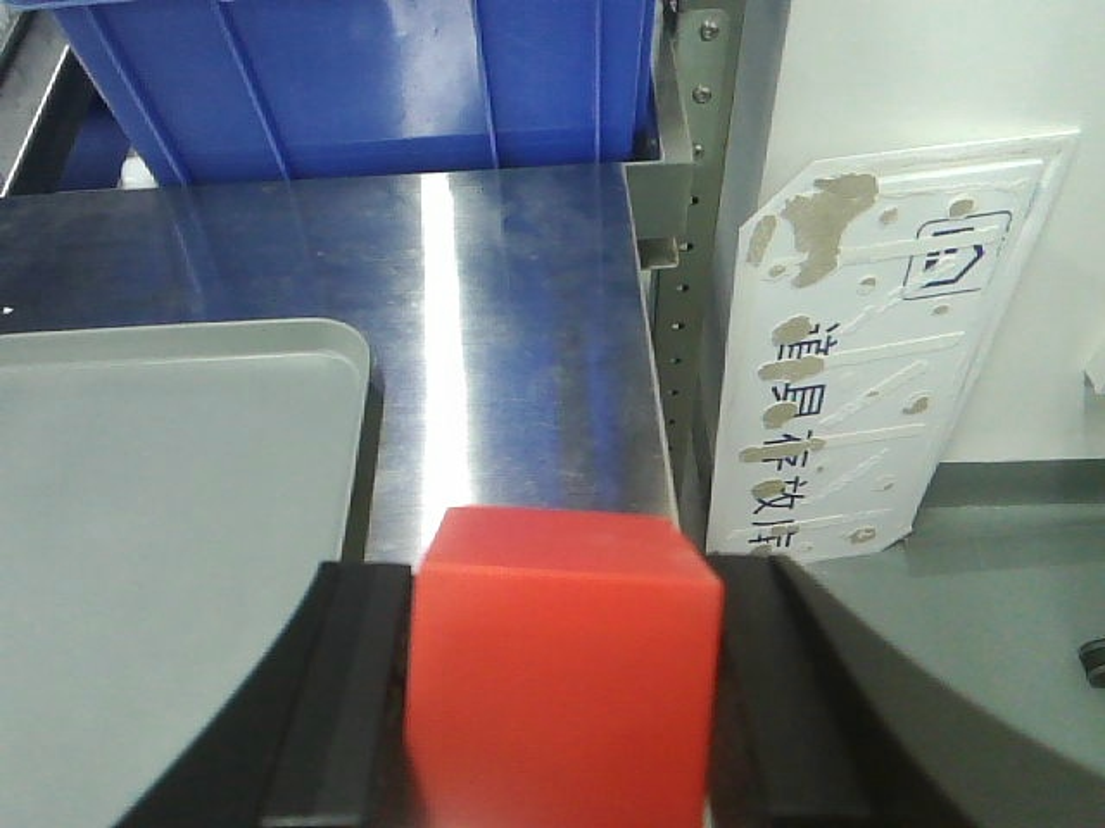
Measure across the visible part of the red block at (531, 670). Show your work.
Physical span: about 3.1 cm
Edges: (410, 664), (716, 681)
Apparent span = sqrt((716 - 410)^2 + (681 - 664)^2) = 306 px
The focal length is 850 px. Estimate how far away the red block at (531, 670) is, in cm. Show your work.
Depth = focal length * physical span / apparent span = 850 * 3.1 / 306 = 8.6 cm
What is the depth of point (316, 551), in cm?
35.1
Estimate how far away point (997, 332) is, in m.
0.997
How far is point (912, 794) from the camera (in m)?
0.068
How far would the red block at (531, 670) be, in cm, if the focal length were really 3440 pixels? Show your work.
Depth = focal length * physical span / apparent span = 3440 * 3.1 / 306 = 34.8 cm
